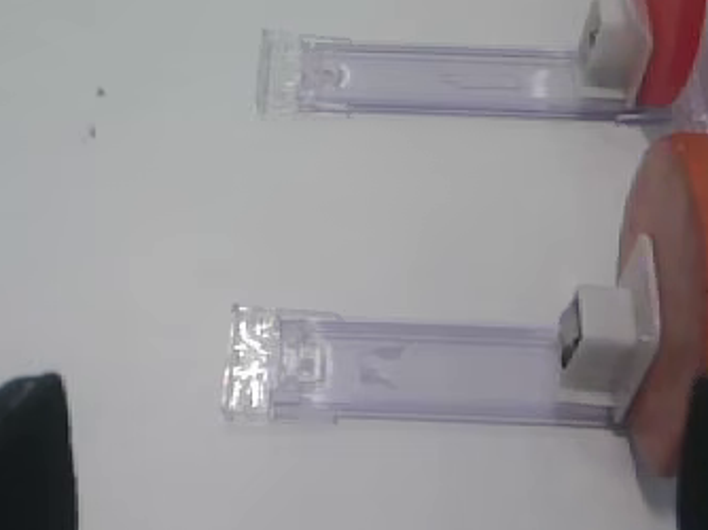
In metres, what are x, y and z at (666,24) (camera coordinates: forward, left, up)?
(0.351, -0.107, 0.083)

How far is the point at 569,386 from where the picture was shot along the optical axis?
13.05 inches

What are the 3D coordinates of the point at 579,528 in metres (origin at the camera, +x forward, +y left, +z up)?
(0.319, -0.068, -0.079)

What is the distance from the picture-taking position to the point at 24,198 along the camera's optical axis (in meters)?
0.380

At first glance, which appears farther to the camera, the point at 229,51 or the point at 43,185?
the point at 229,51

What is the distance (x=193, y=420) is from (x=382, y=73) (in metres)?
0.159

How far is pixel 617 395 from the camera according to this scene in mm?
320

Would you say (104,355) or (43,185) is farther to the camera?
(43,185)

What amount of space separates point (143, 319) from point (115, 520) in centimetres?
6.7

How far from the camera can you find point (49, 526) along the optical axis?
0.424ft

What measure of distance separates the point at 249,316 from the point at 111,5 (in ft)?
0.525

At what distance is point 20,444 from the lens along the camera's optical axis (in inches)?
4.43

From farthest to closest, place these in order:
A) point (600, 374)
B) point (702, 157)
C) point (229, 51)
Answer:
point (229, 51)
point (600, 374)
point (702, 157)

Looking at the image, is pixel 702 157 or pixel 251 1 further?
pixel 251 1

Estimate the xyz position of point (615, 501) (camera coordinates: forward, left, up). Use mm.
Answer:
(323, -80, -71)

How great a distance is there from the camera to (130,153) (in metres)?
0.390

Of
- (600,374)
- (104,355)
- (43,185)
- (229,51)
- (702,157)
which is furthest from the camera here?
(229,51)

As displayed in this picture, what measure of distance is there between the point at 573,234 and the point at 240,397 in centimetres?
13.2

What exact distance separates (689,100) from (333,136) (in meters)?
0.141

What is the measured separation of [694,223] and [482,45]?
179mm

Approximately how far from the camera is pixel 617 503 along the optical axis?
0.323m

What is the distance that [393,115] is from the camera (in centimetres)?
40.1

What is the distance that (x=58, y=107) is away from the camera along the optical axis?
401mm
